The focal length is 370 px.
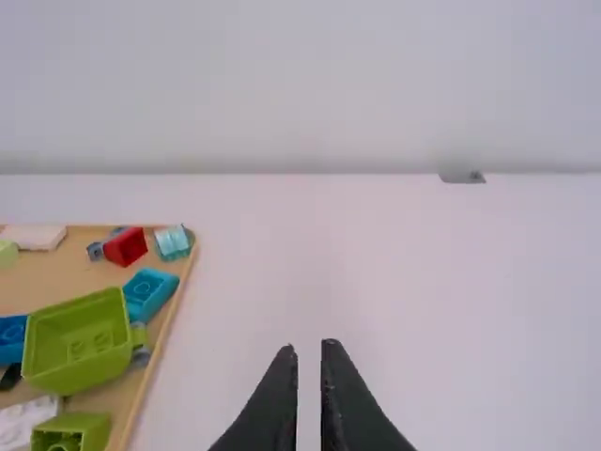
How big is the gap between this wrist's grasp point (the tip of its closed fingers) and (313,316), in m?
0.239

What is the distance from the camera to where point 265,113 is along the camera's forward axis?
1.734 ft

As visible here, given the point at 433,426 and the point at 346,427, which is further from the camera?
the point at 433,426

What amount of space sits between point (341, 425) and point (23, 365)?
0.852ft

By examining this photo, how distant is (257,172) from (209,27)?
21.0cm

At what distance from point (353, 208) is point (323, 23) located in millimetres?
239

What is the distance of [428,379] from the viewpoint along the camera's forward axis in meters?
0.281

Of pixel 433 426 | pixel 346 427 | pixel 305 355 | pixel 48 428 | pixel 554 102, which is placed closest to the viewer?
pixel 346 427

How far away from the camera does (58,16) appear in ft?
1.478

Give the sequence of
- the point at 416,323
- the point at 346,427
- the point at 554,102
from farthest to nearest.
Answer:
the point at 554,102 → the point at 416,323 → the point at 346,427

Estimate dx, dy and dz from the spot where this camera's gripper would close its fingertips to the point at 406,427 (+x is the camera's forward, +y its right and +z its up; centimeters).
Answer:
(15.7, 6.7, -10.2)

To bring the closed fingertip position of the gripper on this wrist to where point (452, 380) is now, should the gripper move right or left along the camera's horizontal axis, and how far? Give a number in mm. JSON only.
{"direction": "right", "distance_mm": 110}

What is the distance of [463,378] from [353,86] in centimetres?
39.4

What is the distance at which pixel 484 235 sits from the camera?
0.434 meters

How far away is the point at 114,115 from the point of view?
522 mm

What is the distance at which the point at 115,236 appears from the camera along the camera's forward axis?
0.381 meters

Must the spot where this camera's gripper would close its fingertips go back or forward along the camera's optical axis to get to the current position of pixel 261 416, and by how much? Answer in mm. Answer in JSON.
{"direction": "back", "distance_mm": 35}

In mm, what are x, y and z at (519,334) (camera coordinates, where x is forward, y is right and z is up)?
(317, 184, -91)

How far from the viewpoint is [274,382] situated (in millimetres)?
70

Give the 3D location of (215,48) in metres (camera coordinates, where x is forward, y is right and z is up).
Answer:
(0.477, -0.122, 0.237)

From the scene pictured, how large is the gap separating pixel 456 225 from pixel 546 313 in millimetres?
144

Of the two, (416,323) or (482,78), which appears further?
(482,78)

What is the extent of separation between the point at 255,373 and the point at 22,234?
315mm

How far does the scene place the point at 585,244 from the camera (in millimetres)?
421

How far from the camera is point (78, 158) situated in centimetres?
55.7

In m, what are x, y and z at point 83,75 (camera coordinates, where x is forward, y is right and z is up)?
(0.490, -0.305, 0.207)

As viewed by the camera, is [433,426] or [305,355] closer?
[433,426]
